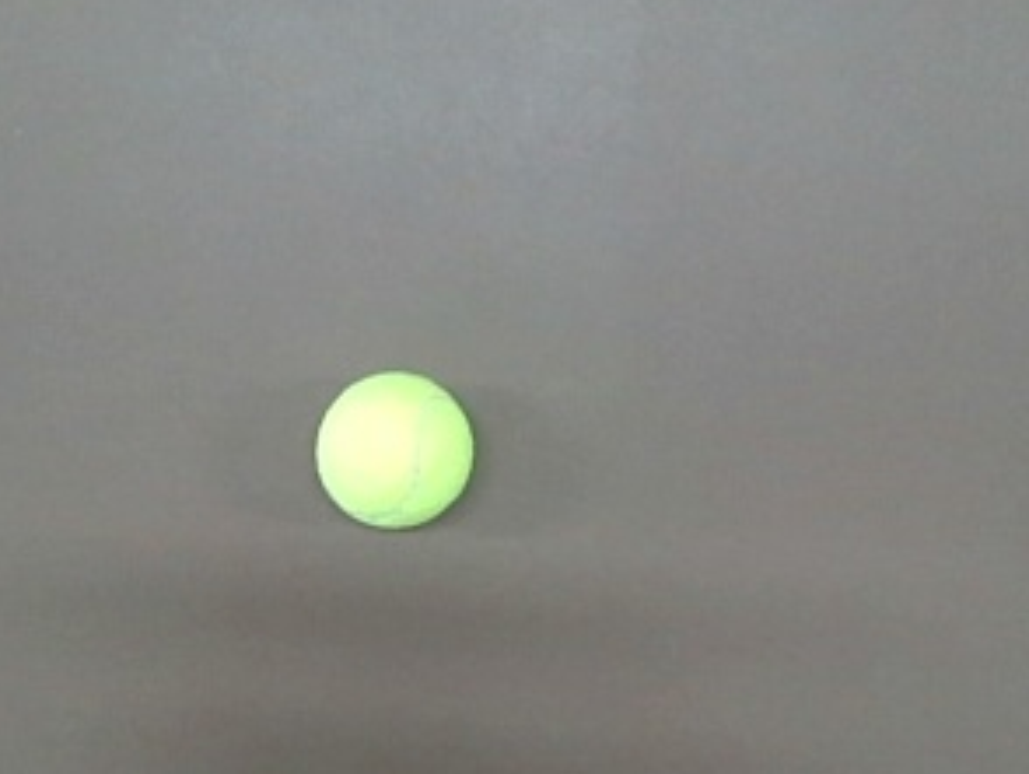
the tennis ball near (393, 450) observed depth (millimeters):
559
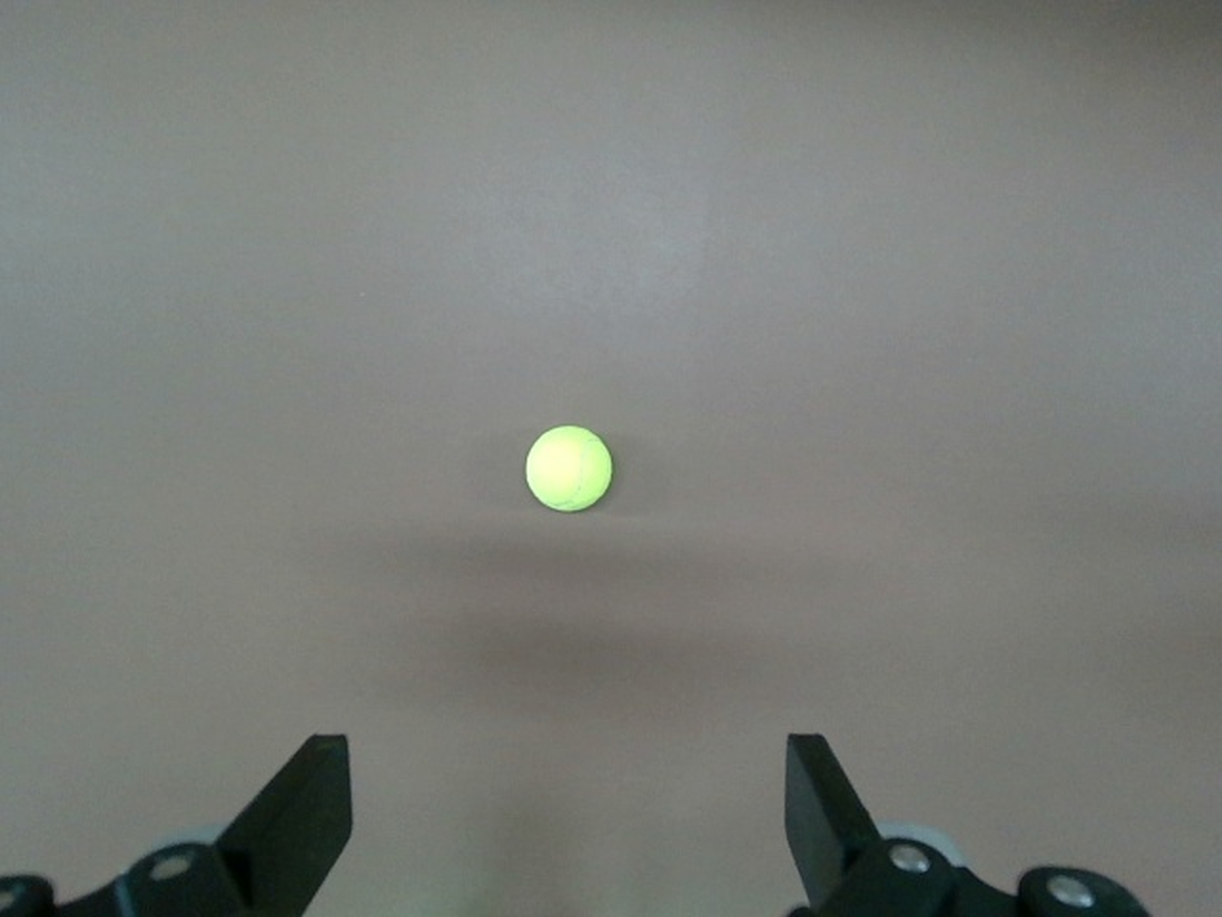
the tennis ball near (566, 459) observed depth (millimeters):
557
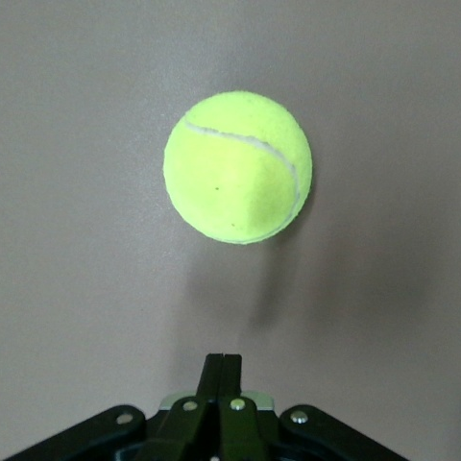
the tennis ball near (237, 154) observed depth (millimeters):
145
